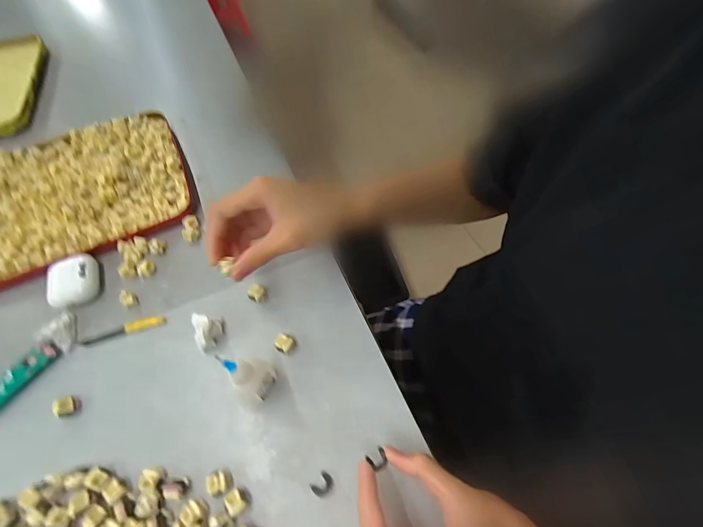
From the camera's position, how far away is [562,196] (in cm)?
49.9

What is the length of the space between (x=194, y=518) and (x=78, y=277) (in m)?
0.249

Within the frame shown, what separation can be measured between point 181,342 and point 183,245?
0.366 ft

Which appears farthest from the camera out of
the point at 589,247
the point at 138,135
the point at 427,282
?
the point at 427,282

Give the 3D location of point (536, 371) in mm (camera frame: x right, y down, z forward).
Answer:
(288, 168, 552)

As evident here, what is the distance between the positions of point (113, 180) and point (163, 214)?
0.258 ft

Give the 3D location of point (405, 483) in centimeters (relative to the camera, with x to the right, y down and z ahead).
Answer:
(3.9, 16.0, 25.8)

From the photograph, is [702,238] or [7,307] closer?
[7,307]

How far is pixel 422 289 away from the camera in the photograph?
933 mm

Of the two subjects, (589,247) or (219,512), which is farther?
(589,247)

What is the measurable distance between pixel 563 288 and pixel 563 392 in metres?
0.156

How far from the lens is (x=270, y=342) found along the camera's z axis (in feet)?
1.104

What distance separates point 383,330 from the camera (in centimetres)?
54.2

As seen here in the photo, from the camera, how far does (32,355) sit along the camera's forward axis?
0.323m

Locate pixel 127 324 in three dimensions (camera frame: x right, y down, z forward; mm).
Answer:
(-217, 60, 345)

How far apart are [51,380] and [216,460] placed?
0.170m

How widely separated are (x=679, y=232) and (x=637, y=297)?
0.330 ft

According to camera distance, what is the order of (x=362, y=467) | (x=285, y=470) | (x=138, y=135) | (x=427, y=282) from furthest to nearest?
(x=427, y=282) → (x=138, y=135) → (x=285, y=470) → (x=362, y=467)

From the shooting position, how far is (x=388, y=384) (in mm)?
312

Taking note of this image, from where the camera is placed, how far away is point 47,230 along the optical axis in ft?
1.233

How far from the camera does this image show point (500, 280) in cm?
55.9

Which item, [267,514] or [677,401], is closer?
[267,514]

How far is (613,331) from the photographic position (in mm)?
519
